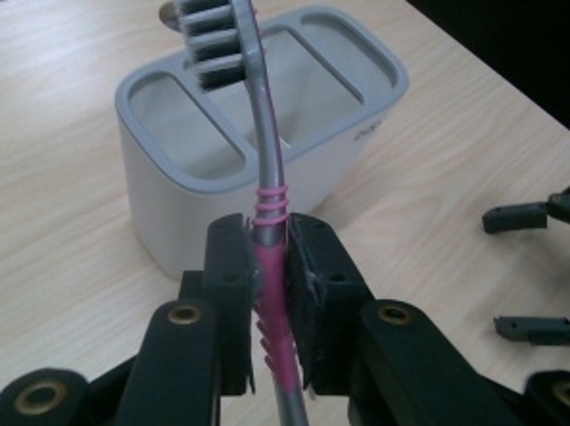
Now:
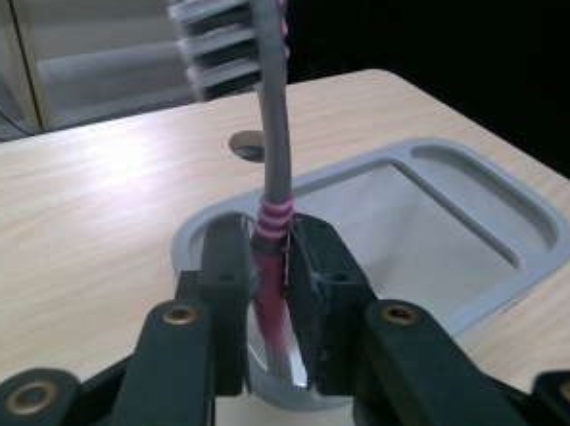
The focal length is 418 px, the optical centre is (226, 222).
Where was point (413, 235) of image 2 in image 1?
[310, 91]
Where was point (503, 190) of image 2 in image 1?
[370, 50]
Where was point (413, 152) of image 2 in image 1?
[302, 19]
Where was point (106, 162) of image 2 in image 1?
[42, 36]
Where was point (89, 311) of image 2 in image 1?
[51, 170]
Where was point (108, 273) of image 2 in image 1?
[62, 138]
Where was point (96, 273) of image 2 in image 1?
[52, 139]
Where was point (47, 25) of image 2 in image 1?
out of view
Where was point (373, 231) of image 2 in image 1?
[279, 89]
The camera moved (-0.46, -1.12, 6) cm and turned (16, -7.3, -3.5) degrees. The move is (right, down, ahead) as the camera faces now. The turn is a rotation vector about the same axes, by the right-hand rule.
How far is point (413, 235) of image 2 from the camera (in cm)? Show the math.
In image 1: (310, 91)
Lens distortion: small
With the camera's turn undone = (310, 91) rotated by (-16, 7.3, 3.5) degrees = (367, 216)
Disparity in x = 367 - 413 = -46 px
Pixels from centre = 367 - 226 = 141 px
Depth = (focal length * move right - pixels from centre * move ahead) / disparity = (418 * (-0.46) - 141 * 6) / (-46) = (-192.28 - 846) / (-46) = -1038.28 / (-46) = 22.6 cm
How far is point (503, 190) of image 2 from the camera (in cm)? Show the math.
In image 1: (370, 50)
Lens distortion: small
With the camera's turn undone = (370, 50) rotated by (-16, 7.3, 3.5) degrees = (427, 180)
Disparity in x = 427 - 503 = -76 px
Pixels from centre = 427 - 226 = 201 px
Depth = (focal length * move right - pixels from centre * move ahead) / disparity = (418 * (-0.46) - 201 * 6) / (-76) = (-192.28 - 1206) / (-76) = -1398.28 / (-76) = 18.4 cm
